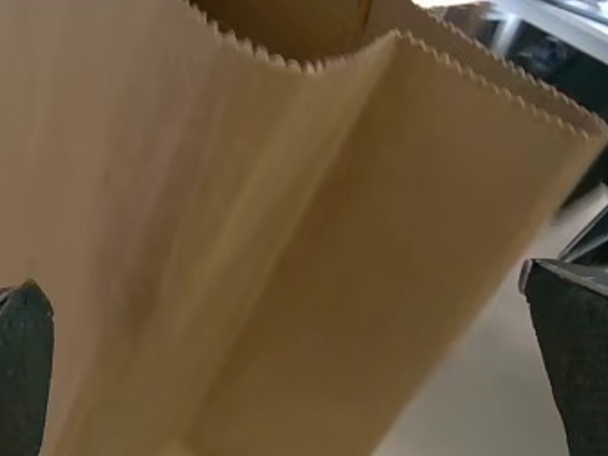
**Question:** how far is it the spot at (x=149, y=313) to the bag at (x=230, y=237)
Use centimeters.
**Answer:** 2.0 cm.

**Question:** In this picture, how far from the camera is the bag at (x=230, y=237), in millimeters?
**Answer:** 123 mm.

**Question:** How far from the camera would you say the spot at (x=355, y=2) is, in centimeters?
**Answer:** 17.5 cm.

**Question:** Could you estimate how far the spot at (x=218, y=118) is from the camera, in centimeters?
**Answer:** 10.5 cm.

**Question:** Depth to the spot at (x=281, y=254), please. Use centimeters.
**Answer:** 15.2 cm.

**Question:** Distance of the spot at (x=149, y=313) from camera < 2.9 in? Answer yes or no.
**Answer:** No.

